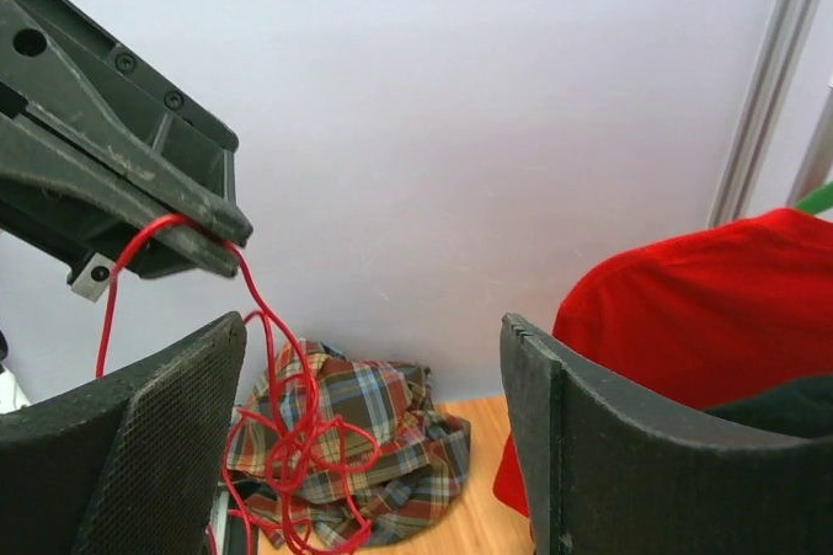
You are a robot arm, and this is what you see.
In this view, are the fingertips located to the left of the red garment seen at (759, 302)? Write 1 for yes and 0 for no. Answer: 1
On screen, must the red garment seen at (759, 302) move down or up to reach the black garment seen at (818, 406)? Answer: Down.
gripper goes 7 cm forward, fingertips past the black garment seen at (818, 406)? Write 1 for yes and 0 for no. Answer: 1
